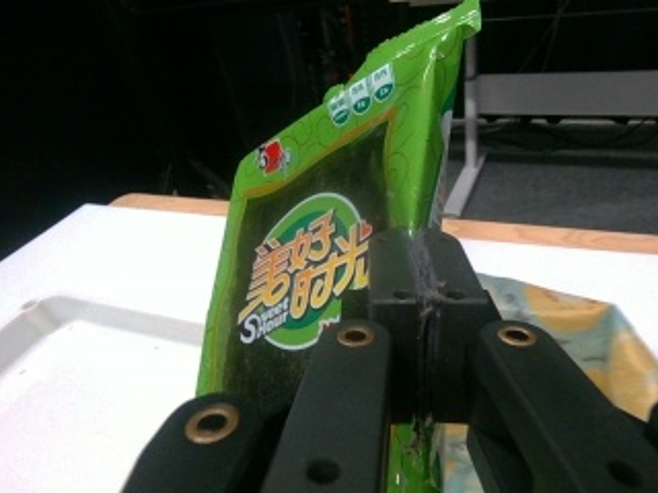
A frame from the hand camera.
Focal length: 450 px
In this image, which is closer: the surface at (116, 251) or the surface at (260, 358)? the surface at (260, 358)
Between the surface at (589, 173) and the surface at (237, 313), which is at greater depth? the surface at (589, 173)
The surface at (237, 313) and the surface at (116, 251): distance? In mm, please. 487 mm
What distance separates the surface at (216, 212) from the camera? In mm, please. 652 mm
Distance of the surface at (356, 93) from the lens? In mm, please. 127 mm
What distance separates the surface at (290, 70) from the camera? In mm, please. 1481 mm
